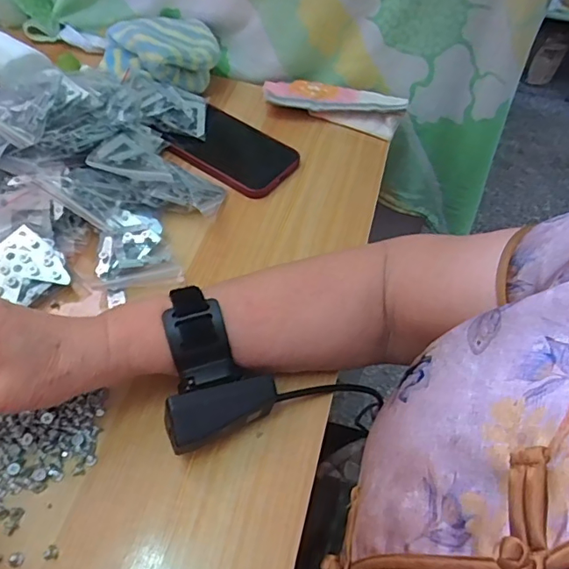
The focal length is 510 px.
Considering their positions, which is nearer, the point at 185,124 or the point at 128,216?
the point at 128,216

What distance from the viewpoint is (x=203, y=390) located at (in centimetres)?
31.6

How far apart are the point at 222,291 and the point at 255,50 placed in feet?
1.21

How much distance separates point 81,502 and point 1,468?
2.17 inches

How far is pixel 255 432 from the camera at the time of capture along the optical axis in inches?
13.31

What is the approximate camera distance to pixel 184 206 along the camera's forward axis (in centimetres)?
44.5

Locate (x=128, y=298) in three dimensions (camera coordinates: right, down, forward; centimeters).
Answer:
(-12.1, 1.1, 39.3)

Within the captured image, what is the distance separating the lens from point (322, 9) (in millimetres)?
501

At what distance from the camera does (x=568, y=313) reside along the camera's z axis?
20.6cm

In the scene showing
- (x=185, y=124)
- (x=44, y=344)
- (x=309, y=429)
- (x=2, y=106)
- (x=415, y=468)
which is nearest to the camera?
(x=415, y=468)

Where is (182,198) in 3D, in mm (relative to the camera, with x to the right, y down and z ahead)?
(-89, -76, 445)

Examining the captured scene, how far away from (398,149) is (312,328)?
359 mm

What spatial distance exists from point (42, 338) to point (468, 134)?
1.632ft

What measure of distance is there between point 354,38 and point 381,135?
0.10 meters

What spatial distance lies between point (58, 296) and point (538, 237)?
341 mm

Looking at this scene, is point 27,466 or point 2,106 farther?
point 2,106

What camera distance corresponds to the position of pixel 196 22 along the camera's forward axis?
1.828ft

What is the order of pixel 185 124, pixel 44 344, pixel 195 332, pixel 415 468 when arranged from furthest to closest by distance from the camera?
pixel 185 124 → pixel 195 332 → pixel 44 344 → pixel 415 468

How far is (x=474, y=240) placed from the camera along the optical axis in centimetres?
32.2

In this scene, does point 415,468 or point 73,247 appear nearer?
point 415,468

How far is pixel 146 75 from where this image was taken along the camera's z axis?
52.4 cm

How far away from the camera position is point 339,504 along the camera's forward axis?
448 millimetres

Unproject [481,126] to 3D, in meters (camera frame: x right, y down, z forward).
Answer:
(0.219, -0.175, 0.555)
